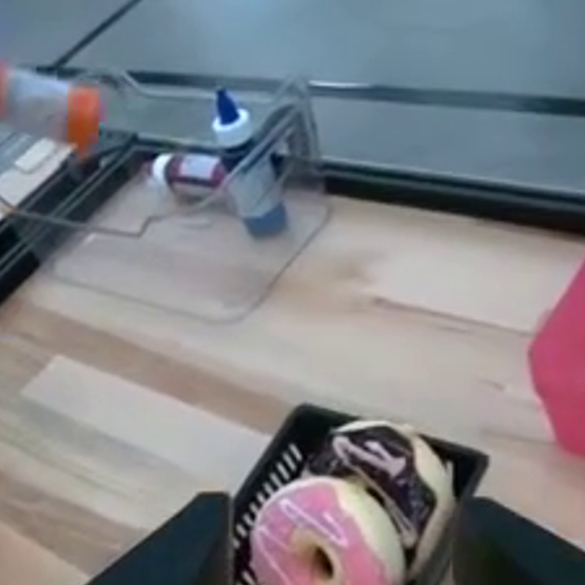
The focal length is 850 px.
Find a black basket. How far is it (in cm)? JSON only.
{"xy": [313, 422], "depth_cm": 46.4}
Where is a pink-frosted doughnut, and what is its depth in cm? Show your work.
Pixel: (326, 549)
Edges: (258, 514), (403, 577)
Size in pixels = √((403 - 258)² + (577 - 514)²) = 158 px
Physical size ≈ 7.8 cm
Depth = focal length × physical size / size in pixels = 850 × 7.8 / 158 = 42.0 cm
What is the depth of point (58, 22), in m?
3.798
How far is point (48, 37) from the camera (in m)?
3.704
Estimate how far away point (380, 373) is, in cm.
54.3
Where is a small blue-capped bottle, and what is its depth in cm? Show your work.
Pixel: (250, 183)
Edges: (220, 89), (269, 234)
Size in pixels = √((269 - 220)² + (234 - 89)²) = 153 px
Physical size ≈ 11.4 cm
Depth = focal length × physical size / size in pixels = 850 × 11.4 / 153 = 63.3 cm
